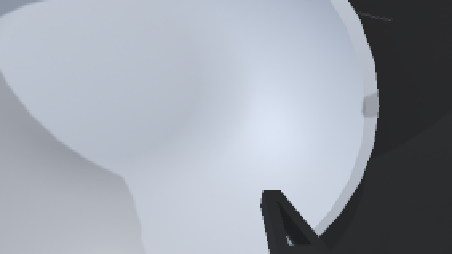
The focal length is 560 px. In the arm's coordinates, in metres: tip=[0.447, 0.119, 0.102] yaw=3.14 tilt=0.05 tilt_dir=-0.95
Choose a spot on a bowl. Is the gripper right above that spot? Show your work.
Bowl: pixel (82, 82)
Going straight down, the gripper lands at: (79, 86)
Error right in the picture ≈ 0.001 m
Error up in the picture ≈ 0.002 m
Picture right, in the arm's axes = (cos(yaw), sin(yaw)) = (cos(3.14), sin(3.14)) = (-1.000, 0.002)
Picture up, in the arm's axes = (-sin(yaw), cos(yaw)) = (-0.002, -1.000)
Move = error right · picture right + error up · picture up = 0.001 · (-1.000, 0.002) + 0.002 · (-0.002, -1.000) = (-0.001, -0.002) m
Target = tip + move = (0.447, 0.119) + (-0.001, -0.002) = (0.446, 0.117) m
Length of the move = √((-0.001)² + (-0.002)²) = 0.002 m
Lined up (within 0.02 m)? 0.002 < 0.02, so yes
